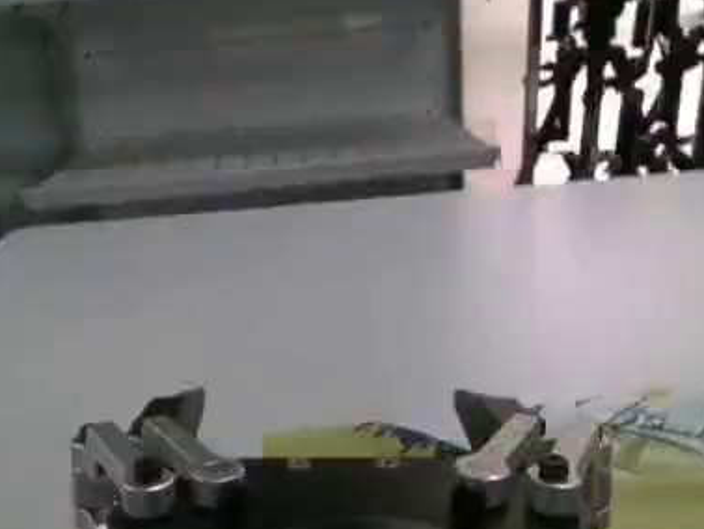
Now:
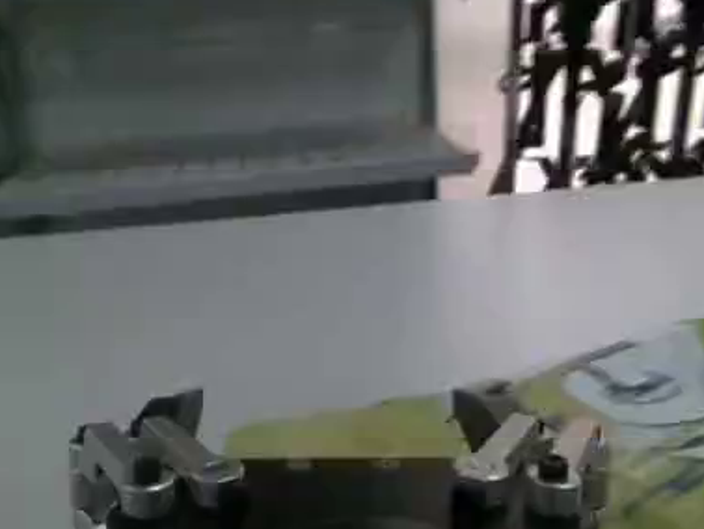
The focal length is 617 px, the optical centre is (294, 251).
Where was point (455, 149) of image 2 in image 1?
[479, 143]
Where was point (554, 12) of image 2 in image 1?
[577, 9]
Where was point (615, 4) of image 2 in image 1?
[635, 2]
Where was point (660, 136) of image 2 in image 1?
[684, 130]
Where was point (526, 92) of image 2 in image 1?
[548, 88]
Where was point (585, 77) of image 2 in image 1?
[608, 73]
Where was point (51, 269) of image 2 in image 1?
[107, 248]
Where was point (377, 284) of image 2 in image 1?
[391, 262]
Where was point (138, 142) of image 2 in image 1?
[178, 137]
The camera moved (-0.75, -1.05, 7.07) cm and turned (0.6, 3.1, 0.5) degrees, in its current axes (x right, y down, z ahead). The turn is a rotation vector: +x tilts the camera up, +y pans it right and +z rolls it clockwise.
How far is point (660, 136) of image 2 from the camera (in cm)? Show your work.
Match in image 1: (684, 130)
Lens distortion: small
Without the rotation = (684, 130) rotated by (-0.6, -3.1, -0.5) degrees = (637, 137)
Parallax in x = 637 - 660 = -23 px
Pixels from centre = 637 - 294 = 343 px
Depth = (focal length · move right - pixels from centre · move ahead) / parallax = (617 · (-0.75) - 343 · 7.07) / (-23) = (-462.75 - 2425.01) / (-23) = -2887.76 / (-23) = 125.6 cm
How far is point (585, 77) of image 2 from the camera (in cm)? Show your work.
Match in image 1: (608, 73)
Lens distortion: small
Without the rotation = (608, 73) rotated by (-0.6, -3.1, -0.5) degrees = (565, 82)
Parallax in x = 565 - 585 = -20 px
Pixels from centre = 565 - 294 = 271 px
Depth = (focal length · move right - pixels from centre · move ahead) / parallax = (617 · (-0.75) - 271 · 7.07) / (-20) = (-462.75 - 1915.97) / (-20) = -2378.72 / (-20) = 118.9 cm
